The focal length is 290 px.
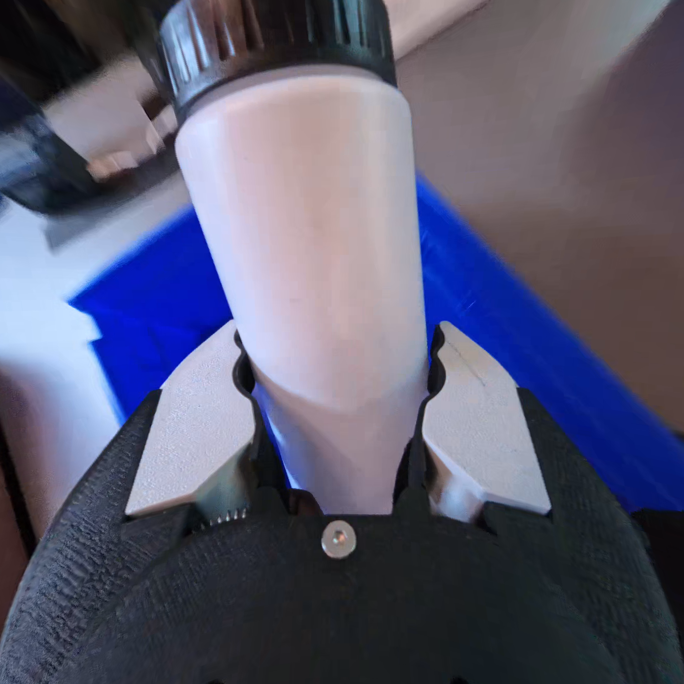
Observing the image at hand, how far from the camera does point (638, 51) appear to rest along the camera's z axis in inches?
11.21

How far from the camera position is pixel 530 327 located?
6.12 inches

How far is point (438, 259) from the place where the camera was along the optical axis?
185mm

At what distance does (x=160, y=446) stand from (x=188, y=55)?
0.090 m

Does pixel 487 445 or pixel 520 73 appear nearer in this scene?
pixel 487 445

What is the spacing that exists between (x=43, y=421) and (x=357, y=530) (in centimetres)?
35.5

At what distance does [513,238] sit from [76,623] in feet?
1.053

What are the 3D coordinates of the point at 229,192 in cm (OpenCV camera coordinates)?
(-2.7, -3.6, 6.9)

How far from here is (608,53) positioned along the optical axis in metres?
0.288

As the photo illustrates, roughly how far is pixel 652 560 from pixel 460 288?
0.211 m

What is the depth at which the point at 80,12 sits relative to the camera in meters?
1.454

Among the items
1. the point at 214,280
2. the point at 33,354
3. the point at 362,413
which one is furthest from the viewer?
the point at 33,354

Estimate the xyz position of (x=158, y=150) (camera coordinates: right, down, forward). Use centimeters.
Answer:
(-20.5, -21.4, 32.0)

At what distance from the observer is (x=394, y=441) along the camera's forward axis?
10.3 cm

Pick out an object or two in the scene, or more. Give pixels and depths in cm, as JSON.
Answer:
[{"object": "brown table", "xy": [555, 148], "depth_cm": 27.3}, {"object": "blue bin", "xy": [537, 351], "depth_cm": 16.1}, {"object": "ribbed black lid", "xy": [274, 48], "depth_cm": 6.0}]

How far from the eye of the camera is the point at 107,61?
4.552 ft

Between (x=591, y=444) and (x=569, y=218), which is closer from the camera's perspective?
(x=591, y=444)

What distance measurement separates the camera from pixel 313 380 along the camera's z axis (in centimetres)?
8.8
